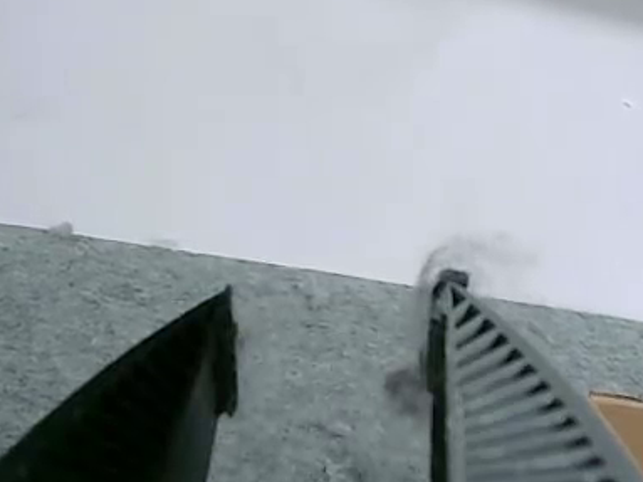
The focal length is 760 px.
Q: Camera-wise, the point at (115,323) or the point at (234,272), which is closer?
A: point at (115,323)
Q: depth check: the point at (125,330) beyond the point at (358,165)?
A: no
Q: Tell me the distance from the camera to the point at (108,272). Answer in mm. A rough figure will do. Digits only.
A: 426
Q: What's the depth to the point at (519,392) (mm)? A rough figure will do. Digits only.
A: 104
